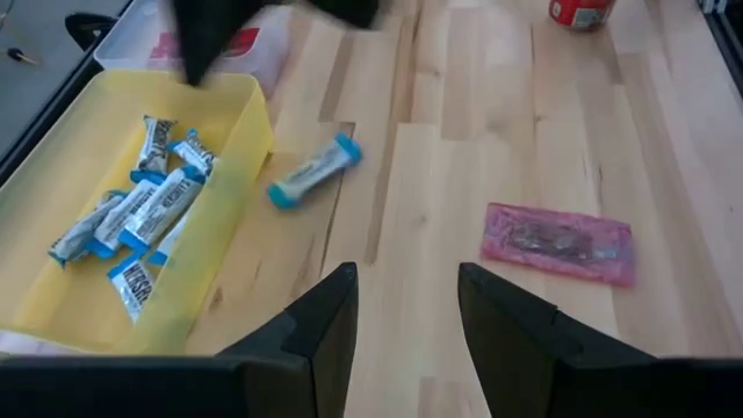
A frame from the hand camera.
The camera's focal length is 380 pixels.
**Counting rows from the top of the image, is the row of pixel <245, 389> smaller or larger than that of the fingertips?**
larger

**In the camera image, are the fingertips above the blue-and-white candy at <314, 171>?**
no

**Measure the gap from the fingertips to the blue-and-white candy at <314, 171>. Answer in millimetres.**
258 millimetres

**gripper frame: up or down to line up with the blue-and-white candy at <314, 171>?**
down

